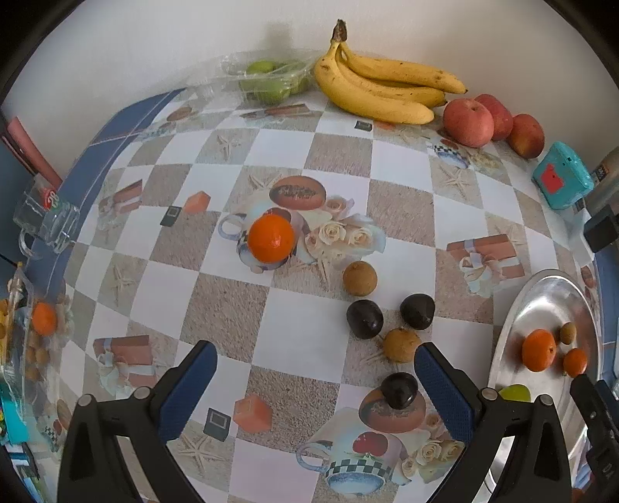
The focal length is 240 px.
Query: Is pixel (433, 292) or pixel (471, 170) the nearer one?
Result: Pixel (433, 292).
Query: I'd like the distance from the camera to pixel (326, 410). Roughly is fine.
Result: 15 centimeters.
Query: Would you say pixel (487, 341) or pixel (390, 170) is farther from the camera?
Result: Pixel (390, 170).
